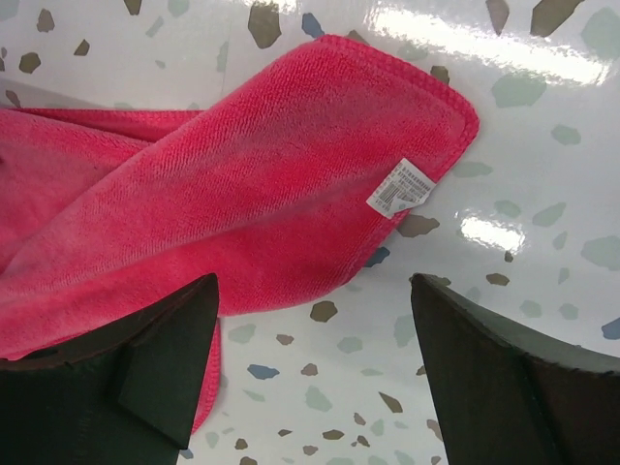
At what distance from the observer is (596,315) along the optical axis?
0.175 m

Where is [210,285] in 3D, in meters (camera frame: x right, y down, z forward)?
(-0.039, 0.017, 0.137)

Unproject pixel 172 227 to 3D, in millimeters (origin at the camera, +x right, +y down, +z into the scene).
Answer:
(-67, -5, 177)

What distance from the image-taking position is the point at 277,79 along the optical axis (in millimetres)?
146

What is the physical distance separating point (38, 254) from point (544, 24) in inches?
9.87

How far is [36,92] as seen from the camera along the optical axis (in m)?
0.192

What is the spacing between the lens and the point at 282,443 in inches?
9.85

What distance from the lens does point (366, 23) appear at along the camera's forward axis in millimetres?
150

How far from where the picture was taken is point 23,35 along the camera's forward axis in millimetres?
181

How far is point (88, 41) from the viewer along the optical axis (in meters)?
0.176

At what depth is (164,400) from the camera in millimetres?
97

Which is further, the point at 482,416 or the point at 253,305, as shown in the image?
the point at 253,305

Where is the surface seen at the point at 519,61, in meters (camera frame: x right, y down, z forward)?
(0.077, -0.068, 0.144)

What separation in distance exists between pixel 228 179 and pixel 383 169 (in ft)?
0.219

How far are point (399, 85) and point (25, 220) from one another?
0.210m

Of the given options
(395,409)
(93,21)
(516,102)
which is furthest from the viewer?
(395,409)

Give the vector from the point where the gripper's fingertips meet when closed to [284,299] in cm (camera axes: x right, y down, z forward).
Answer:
(-1.5, 1.2, 3.8)

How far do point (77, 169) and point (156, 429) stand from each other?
0.151 metres

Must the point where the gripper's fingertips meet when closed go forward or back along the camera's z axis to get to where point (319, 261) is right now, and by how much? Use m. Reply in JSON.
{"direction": "forward", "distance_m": 0.030}

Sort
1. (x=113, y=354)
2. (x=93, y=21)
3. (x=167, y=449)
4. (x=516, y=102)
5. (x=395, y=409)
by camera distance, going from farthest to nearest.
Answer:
(x=395, y=409) → (x=93, y=21) → (x=516, y=102) → (x=167, y=449) → (x=113, y=354)

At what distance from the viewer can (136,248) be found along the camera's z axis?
0.183 metres

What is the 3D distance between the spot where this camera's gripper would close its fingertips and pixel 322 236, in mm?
32

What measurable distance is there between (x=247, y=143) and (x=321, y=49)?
0.153 feet

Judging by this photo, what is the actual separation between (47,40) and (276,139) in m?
0.126

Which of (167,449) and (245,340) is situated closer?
(167,449)

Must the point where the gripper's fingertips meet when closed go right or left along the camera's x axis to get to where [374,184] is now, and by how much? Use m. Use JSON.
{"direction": "right", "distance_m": 0.026}

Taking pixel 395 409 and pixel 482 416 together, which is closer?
pixel 482 416
